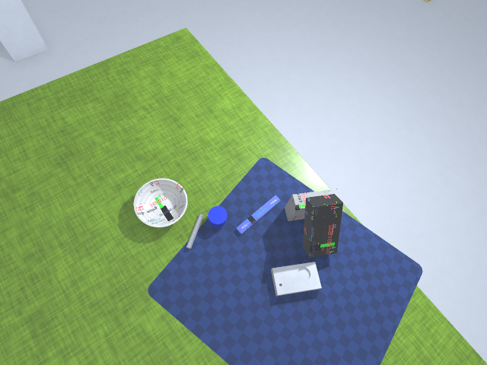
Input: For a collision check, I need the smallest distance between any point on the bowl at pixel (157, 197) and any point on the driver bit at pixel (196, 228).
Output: 3 cm
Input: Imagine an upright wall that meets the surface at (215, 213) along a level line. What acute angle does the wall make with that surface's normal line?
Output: 0 deg
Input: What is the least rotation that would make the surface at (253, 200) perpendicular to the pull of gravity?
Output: 0 deg
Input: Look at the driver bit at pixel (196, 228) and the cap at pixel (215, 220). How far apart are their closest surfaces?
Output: 1 cm
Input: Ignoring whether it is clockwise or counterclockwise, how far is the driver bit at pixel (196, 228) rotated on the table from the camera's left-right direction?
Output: 73 deg
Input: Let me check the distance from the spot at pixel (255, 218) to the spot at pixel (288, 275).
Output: 13 cm
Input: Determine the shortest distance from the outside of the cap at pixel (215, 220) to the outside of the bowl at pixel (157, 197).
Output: 4 cm
